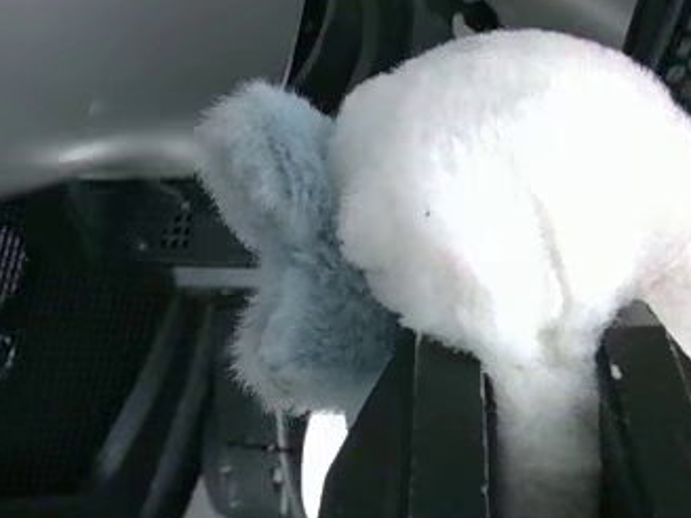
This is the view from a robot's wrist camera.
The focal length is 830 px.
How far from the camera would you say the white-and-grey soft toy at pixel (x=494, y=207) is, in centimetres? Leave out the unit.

7.7

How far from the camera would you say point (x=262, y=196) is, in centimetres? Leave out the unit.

8.4

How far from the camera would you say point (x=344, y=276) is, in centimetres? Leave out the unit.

8.5

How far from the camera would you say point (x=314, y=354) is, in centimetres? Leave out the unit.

8.6

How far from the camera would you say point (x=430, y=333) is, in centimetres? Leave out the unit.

7.9

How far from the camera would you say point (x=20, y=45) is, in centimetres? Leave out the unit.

10.0

